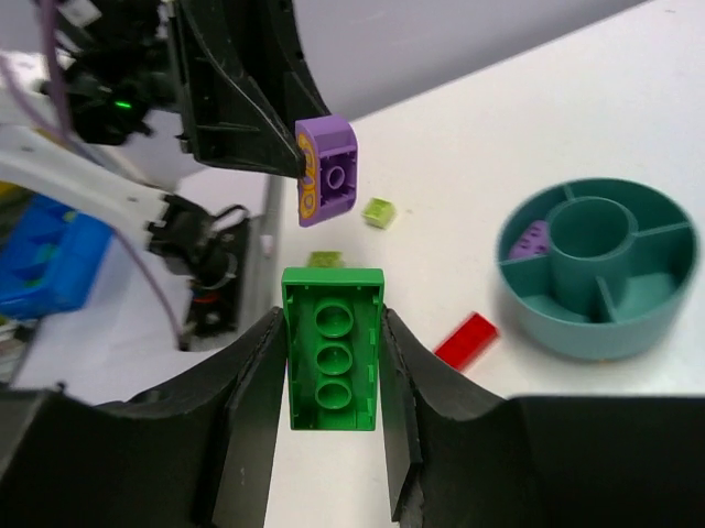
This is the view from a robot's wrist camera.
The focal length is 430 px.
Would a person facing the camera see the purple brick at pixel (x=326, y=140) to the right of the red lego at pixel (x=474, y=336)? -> Yes.
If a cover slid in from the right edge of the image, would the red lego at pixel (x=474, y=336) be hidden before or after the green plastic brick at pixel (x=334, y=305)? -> Before.
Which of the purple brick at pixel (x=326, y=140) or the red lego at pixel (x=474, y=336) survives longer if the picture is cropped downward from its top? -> The red lego.
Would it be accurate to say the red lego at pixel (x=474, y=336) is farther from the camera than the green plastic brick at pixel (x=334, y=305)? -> Yes.
